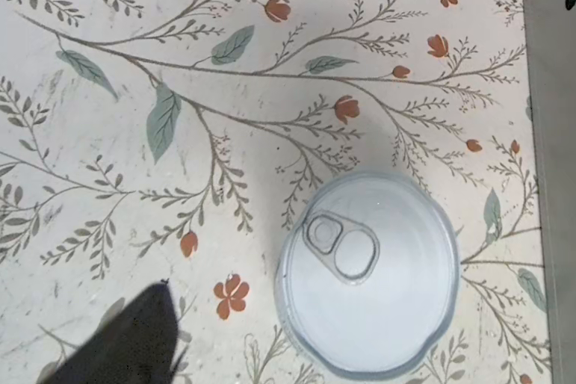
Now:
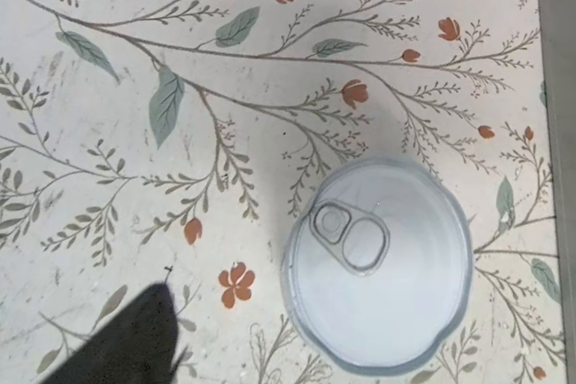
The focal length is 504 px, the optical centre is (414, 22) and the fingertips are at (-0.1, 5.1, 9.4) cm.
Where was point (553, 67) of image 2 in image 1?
[538, 83]
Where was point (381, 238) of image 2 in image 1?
[371, 248]
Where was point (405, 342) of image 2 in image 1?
[395, 348]
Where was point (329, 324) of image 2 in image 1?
[321, 332]
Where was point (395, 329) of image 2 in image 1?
[385, 336]
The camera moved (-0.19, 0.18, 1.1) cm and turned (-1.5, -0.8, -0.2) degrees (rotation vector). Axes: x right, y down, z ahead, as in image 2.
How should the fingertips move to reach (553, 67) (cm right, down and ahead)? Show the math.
In image 1: (538, 83)
Lens distortion: small
Corrected for the turn = (538, 83) rotated by (1.5, 0.8, 0.2) degrees = (545, 70)
Parallax in x = 545 - 553 = -8 px, too small to triangulate
Depth ≈ 31.6 cm
Right of the camera ≈ 8.7 cm
Down from the camera ≈ 2.6 cm
From the fingertips = (right, down, depth) - fingertips = (8.7, 2.6, 31.6) - (-0.1, 5.1, 9.4) = (8.8, -2.5, 22.2) cm
Would closing now pinch that exact spot? no
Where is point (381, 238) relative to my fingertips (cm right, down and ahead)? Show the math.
In image 1: (371, 248)
Lens distortion: small
Corrected for the turn = (371, 248) rotated by (1.5, 0.8, 0.2) degrees = (378, 232)
Parallax in y = 232 - 238 = -6 px, too small to triangulate
Depth ≈ 20.1 cm
Right of the camera ≈ -1.3 cm
Down from the camera ≈ 8.0 cm
From the fingertips = (right, down, depth) - fingertips = (-1.3, 8.0, 20.1) - (-0.1, 5.1, 9.4) = (-1.2, 2.9, 10.7) cm
Would closing now pinch that exact spot? no
